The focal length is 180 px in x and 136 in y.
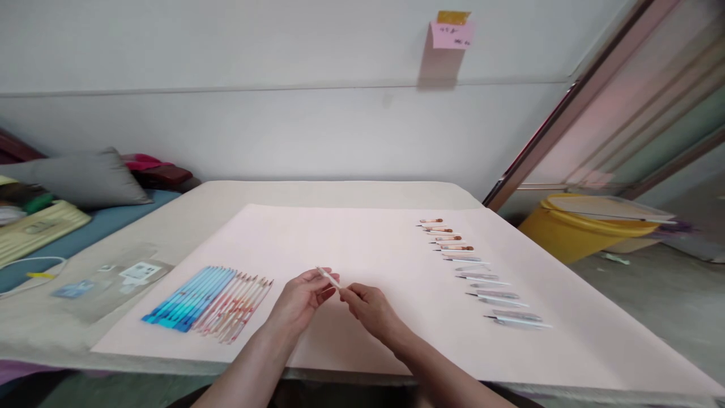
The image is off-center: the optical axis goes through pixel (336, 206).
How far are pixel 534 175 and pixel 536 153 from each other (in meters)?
0.786

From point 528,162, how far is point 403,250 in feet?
2.876

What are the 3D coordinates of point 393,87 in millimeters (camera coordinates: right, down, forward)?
(201, -555, 632)

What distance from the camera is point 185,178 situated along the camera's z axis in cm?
86.8

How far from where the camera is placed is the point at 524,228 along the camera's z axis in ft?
3.328

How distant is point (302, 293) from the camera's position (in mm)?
291

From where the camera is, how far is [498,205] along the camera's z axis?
1.031 metres

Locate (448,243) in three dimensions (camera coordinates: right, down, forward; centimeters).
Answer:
(32.1, 14.7, 51.2)

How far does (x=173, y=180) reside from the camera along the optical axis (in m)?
0.826

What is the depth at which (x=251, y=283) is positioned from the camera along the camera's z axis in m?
0.412

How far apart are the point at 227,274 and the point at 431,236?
572mm

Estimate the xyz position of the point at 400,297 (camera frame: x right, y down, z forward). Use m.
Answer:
(0.140, 0.266, 0.387)

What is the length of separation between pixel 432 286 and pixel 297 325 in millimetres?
306

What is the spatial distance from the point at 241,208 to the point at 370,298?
0.617 m

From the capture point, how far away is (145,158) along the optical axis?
2.609 ft

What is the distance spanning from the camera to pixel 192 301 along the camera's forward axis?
14.90 inches

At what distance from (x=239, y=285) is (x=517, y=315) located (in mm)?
577

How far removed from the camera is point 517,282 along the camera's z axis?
0.405 m
